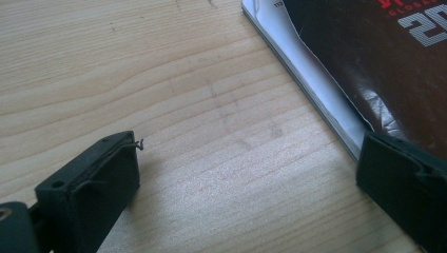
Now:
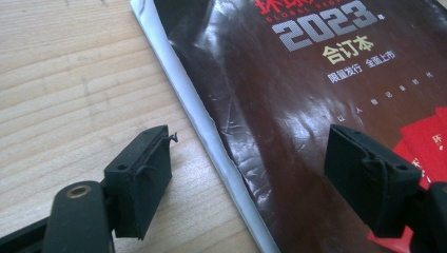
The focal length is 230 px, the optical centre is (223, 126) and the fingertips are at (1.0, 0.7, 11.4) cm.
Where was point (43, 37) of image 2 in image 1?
[163, 40]
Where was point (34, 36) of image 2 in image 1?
[154, 40]
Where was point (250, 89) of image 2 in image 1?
[394, 88]
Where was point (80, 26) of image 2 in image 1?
[195, 29]
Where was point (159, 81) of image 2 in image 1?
[284, 82]
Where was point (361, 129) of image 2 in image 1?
out of view
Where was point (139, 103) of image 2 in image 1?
[268, 105]
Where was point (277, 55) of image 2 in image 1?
[412, 51]
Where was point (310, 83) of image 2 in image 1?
out of view
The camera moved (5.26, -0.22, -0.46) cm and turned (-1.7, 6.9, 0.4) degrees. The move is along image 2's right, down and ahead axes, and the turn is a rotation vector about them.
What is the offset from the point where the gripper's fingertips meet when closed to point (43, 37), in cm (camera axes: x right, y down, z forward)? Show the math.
Same point in image 1: (163, 40)
Lens distortion: small
Corrected for the turn = (163, 40) rotated by (1.7, -6.9, -0.4) degrees = (131, 29)
Shift in x = 131 - 43 = 88 px
Pixels from centre = 131 - 223 = -92 px
Depth = (focal length * move right - pixels from centre * move ahead) / shift = (230 * 5.26 - (-92) * (-0.46)) / 88 = (1209.8 - 42.32) / 88 = 1167.48 / 88 = 13.3 cm
Right of the camera = (x - centre x) * depth / focal length = (43 - 223) * 13.3 / 230 = -10.4 cm
Down from the camera = (y - centre y) * depth / focal length = (37 - 126) * 13.3 / 230 = -5.1 cm
Offset = (right, down, depth) - fingertips = (-10.4, -5.1, 13.3) - (1.0, 0.7, 11.4) = (-11.4, -5.8, 1.9) cm
If I closed now, would that point be between the fingertips? no
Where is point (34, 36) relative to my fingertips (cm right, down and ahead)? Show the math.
Same point in image 1: (154, 40)
Lens distortion: small
Corrected for the turn = (154, 40) rotated by (1.7, -6.9, -0.4) degrees = (121, 29)
Shift in x = 121 - 34 = 87 px
Pixels from centre = 121 - 223 = -102 px
Depth = (focal length * move right - pixels from centre * move ahead) / shift = (230 * 5.26 - (-102) * (-0.46)) / 87 = (1209.8 - 46.92) / 87 = 1162.88 / 87 = 13.4 cm
Right of the camera ~ -11.2 cm
Down from the camera ~ -5.3 cm
Offset = (right, down, depth) - fingertips = (-11.2, -5.3, 13.4) - (1.0, 0.7, 11.4) = (-12.2, -6.0, 2.0) cm
If I closed now, would that point be between the fingertips? no
